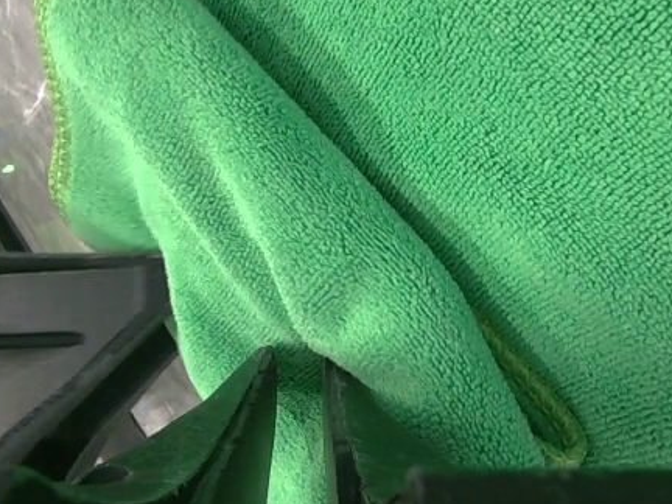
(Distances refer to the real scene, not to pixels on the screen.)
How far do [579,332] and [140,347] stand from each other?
0.429 ft

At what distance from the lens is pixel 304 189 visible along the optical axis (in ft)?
0.380

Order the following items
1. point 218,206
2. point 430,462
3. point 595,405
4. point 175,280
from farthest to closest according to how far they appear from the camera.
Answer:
1. point 175,280
2. point 218,206
3. point 595,405
4. point 430,462

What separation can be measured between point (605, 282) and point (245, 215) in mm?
68

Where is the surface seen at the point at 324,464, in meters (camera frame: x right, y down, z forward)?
(-0.003, 0.046, 0.131)

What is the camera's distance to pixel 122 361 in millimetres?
175

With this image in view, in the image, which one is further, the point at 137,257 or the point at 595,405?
the point at 137,257

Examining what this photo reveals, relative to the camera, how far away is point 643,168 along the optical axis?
0.288ft

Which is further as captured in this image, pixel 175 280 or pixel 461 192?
pixel 175 280

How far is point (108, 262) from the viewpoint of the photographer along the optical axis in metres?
0.166

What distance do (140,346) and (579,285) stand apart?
0.436 ft

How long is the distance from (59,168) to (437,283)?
0.390ft

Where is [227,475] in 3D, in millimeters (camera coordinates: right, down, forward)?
(-14, 29, 78)

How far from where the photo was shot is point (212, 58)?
123 mm

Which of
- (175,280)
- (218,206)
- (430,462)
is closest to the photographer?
(430,462)

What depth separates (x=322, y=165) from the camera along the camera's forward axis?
0.117m

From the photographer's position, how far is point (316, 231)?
0.114 meters

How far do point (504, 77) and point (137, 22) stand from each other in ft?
0.246

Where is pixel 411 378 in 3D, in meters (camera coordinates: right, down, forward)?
(0.013, 0.023, 0.108)

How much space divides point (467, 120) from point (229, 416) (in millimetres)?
63

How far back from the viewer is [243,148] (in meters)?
0.120

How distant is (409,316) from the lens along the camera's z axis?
0.108m
